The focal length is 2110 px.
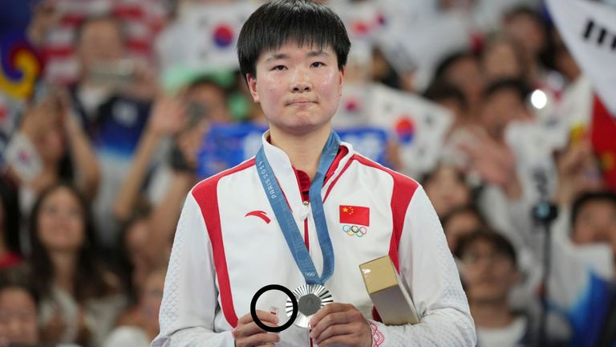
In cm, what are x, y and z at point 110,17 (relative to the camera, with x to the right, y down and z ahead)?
(-170, -134, 1822)

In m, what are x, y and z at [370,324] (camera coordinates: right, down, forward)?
(0.15, 0.37, 5.24)

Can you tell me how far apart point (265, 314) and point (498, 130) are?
1206 centimetres

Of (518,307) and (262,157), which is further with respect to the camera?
(518,307)

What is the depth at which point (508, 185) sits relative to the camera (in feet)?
51.2

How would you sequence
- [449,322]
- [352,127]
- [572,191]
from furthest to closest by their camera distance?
[572,191] > [352,127] > [449,322]

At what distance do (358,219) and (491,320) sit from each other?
7.92 metres

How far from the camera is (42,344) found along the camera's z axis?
471 inches

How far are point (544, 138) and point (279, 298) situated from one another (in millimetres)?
10217

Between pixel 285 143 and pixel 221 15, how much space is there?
11157mm

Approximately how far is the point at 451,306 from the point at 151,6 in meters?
14.7

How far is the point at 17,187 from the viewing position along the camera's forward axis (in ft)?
49.7

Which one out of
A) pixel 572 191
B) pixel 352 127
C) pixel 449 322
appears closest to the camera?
pixel 449 322

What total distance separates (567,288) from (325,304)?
9.15m

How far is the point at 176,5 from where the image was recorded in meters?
20.1

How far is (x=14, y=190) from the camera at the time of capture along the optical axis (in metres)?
14.9

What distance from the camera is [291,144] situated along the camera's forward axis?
571 cm

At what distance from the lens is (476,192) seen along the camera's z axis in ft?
51.3

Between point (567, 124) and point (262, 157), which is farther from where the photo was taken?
point (567, 124)

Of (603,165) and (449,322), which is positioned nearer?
(449,322)

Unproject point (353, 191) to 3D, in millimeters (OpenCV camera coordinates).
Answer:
(120, 48, 5621)

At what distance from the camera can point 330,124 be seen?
5.77 metres

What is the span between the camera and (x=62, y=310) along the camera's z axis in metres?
13.6
